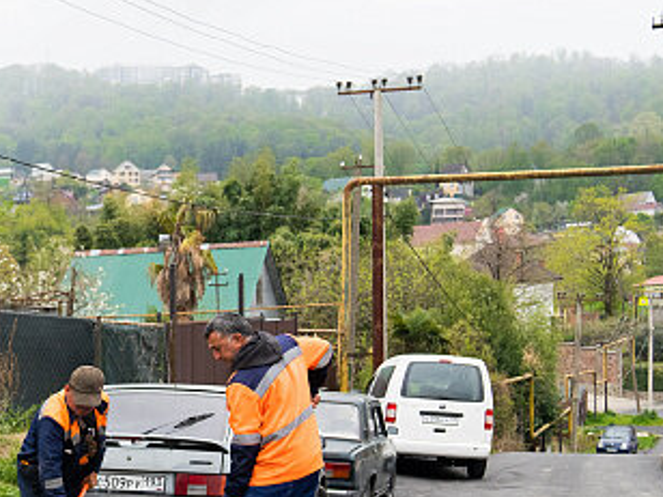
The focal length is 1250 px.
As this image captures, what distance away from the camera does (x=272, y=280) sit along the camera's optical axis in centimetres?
5331

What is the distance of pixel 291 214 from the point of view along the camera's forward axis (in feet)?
197

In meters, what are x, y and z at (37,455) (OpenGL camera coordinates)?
(-1.76, -1.24, -7.34)

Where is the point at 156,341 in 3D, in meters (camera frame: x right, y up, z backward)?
(-3.33, -1.75, -23.75)

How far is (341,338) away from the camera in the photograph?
2912cm

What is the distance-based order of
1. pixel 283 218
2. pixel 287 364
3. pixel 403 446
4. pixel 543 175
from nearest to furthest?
1. pixel 287 364
2. pixel 403 446
3. pixel 543 175
4. pixel 283 218

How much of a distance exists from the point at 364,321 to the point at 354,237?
9177 mm

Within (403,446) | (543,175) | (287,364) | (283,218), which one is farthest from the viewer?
(283,218)

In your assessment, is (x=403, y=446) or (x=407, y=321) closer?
(x=403, y=446)

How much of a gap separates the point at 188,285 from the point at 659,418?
4583 cm

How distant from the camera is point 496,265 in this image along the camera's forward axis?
242 feet

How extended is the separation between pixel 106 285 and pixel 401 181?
25816mm

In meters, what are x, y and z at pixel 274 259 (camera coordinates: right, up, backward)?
(-2.46, -0.46, -54.39)

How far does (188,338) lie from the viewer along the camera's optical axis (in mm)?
24699

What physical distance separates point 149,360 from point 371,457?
10150mm

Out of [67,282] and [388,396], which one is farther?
[67,282]

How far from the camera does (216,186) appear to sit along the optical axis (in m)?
65.6

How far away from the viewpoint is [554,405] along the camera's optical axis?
5291 cm

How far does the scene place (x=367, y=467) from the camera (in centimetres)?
1376

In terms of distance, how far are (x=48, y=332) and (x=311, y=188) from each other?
4671cm

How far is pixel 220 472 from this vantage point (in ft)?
31.2

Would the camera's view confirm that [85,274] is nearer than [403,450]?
No

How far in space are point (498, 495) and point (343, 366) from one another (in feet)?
34.3
